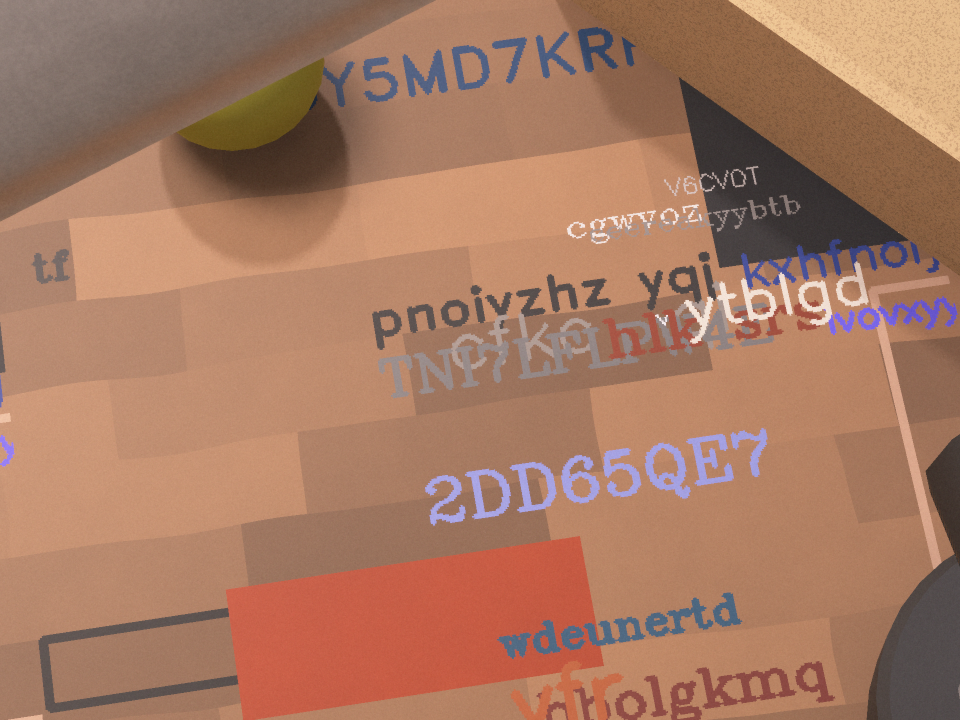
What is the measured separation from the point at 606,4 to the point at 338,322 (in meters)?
0.162

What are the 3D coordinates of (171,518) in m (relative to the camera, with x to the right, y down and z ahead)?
(-0.110, 0.057, 1.072)

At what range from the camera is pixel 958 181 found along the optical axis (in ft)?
3.469

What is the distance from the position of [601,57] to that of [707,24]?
0.208ft

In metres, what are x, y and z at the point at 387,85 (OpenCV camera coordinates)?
(-0.035, -0.105, 1.143)

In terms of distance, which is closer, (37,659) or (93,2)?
(93,2)

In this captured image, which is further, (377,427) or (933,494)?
(377,427)

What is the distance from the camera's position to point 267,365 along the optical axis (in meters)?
1.096

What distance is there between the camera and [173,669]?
1049mm

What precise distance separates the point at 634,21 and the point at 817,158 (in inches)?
3.44

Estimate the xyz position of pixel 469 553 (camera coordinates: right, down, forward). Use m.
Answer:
(-0.004, 0.069, 1.067)

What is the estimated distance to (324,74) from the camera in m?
1.145

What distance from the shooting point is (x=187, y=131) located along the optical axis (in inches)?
43.28

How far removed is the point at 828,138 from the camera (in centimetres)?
110.0

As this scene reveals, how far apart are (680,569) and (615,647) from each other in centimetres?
3.7

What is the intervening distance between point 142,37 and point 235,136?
28.19 inches

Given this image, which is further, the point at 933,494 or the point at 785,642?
the point at 785,642

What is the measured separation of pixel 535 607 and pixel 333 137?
0.662 feet

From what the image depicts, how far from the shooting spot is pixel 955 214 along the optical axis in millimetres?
1077

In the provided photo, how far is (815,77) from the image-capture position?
1.071 meters

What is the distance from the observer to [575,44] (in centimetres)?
115.0

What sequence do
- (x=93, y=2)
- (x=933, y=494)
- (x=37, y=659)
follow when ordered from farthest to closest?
(x=37, y=659) > (x=933, y=494) > (x=93, y=2)

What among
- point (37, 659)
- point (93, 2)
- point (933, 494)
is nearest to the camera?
point (93, 2)
